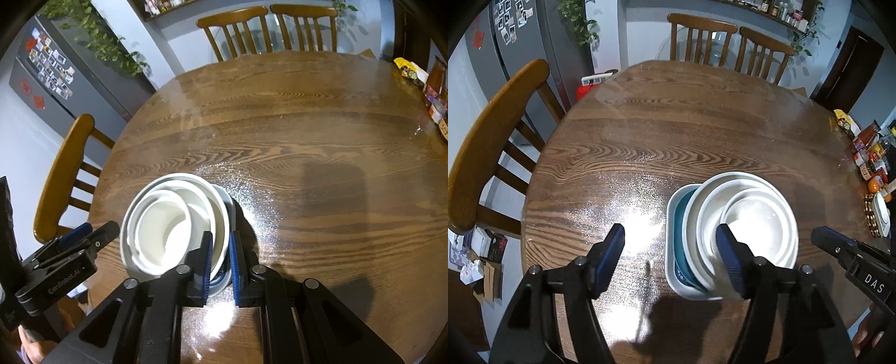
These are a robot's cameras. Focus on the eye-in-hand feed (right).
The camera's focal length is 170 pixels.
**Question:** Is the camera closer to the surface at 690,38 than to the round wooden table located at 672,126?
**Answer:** No.

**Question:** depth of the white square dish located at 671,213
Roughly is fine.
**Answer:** 198 mm.

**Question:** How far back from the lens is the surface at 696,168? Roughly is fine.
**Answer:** 267 mm.

